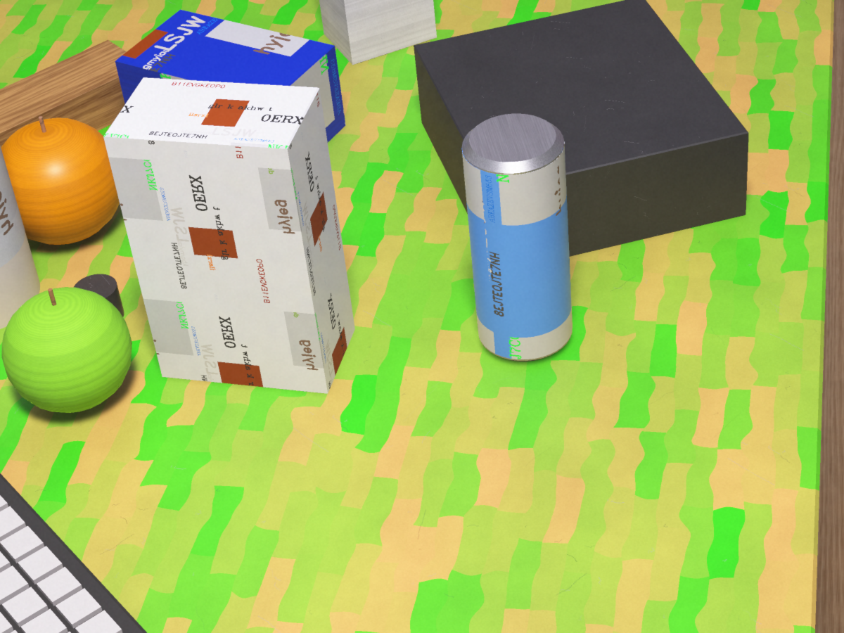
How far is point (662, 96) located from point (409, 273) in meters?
0.187

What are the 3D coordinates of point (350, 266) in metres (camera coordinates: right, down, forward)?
(-0.043, -0.030, 1.045)

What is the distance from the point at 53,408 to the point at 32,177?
0.168 meters

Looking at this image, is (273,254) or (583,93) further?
(583,93)

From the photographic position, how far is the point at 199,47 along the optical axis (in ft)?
3.731

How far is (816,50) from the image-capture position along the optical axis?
1.186m

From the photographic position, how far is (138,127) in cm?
87.9

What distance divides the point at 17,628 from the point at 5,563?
0.042 meters

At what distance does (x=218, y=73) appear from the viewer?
1110 mm

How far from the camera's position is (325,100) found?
113.3cm

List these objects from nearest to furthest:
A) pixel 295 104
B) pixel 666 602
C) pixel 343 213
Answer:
pixel 666 602
pixel 295 104
pixel 343 213

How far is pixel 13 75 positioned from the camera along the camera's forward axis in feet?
4.120

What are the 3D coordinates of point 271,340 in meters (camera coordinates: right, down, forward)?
(-0.082, 0.013, 0.941)

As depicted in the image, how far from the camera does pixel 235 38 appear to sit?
1142 mm

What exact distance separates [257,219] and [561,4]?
45.6 cm

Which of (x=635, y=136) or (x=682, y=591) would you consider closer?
(x=682, y=591)

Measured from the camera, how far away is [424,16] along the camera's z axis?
122.8cm

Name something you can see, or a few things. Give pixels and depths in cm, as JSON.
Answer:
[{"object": "box", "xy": [606, 113], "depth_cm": 103.8}]
